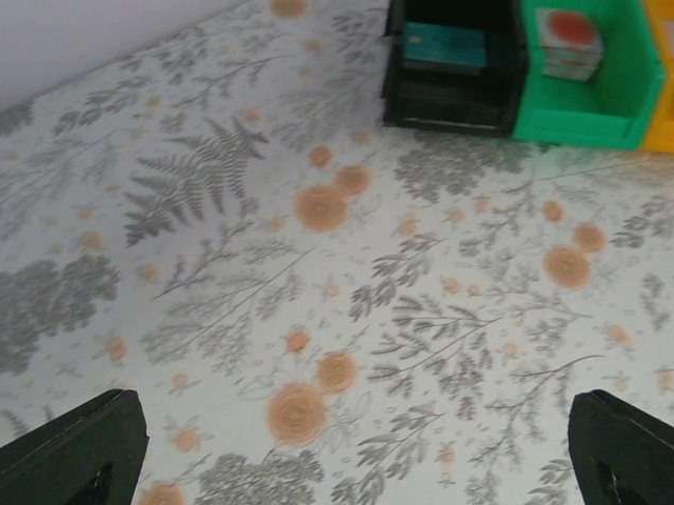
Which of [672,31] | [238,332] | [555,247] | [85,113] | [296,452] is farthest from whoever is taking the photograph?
[672,31]

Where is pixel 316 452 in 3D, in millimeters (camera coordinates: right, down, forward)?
(-14, 140, 319)

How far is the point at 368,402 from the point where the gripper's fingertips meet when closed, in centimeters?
25.2

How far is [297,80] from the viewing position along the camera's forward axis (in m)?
0.465

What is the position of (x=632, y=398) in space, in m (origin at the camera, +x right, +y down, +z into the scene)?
(0.229, 0.113, 0.344)

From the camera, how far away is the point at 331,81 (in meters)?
0.467

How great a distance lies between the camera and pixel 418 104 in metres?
0.404

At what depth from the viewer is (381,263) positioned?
0.383 metres

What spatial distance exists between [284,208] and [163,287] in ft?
0.390

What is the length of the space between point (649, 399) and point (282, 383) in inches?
11.15

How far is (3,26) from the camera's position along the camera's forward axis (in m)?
0.384

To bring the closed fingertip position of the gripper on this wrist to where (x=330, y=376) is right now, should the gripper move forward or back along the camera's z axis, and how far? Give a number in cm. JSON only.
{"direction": "forward", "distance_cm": 24.6}

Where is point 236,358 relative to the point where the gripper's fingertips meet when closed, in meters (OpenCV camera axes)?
(-0.080, 0.045, 0.249)

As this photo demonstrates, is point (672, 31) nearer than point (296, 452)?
No

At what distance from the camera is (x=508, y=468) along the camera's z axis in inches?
12.58

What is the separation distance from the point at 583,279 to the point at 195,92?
1.321 feet

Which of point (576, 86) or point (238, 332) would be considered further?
point (576, 86)

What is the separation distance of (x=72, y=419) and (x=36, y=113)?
0.456 m

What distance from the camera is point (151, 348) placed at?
1.129 feet

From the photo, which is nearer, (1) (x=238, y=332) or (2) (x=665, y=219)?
(1) (x=238, y=332)

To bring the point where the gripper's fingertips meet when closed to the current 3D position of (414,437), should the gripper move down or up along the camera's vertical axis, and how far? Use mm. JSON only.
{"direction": "down", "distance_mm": 99}

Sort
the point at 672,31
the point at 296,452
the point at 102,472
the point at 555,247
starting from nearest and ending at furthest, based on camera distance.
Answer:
the point at 102,472, the point at 296,452, the point at 555,247, the point at 672,31

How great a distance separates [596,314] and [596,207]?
10.7 cm

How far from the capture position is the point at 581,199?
1.381 feet

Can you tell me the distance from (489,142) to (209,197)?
0.891 ft

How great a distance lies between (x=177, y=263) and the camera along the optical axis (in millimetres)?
374

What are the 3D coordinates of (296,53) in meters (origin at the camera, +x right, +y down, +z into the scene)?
(-0.043, -0.211, 0.482)
